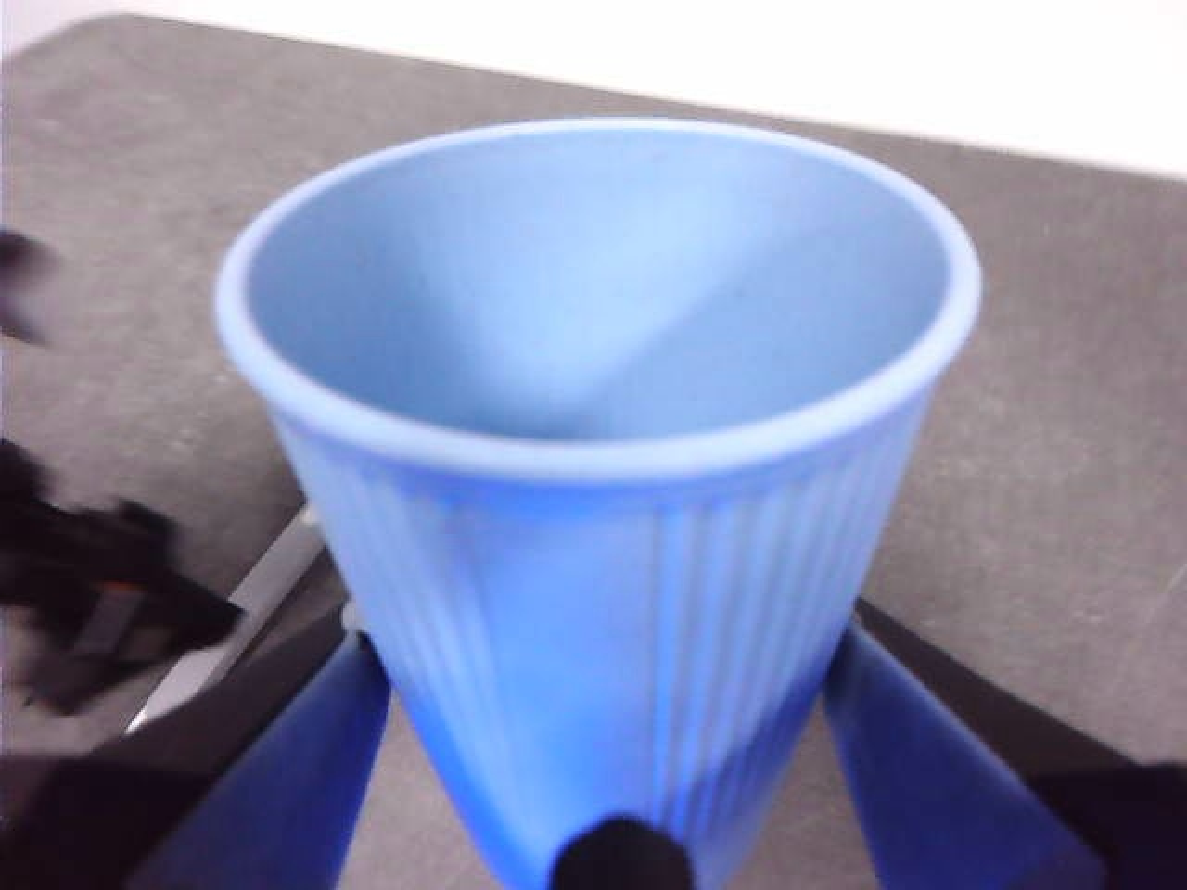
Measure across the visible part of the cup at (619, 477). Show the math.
Actual span ≈ 6.8 cm
Edge pixels: (359, 608), (981, 297)
Span in the image = √((981 − 359)² + (608 − 297)²) = 695 px
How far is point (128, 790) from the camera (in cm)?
6.5
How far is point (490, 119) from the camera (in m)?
0.694
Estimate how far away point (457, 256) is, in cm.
11.8
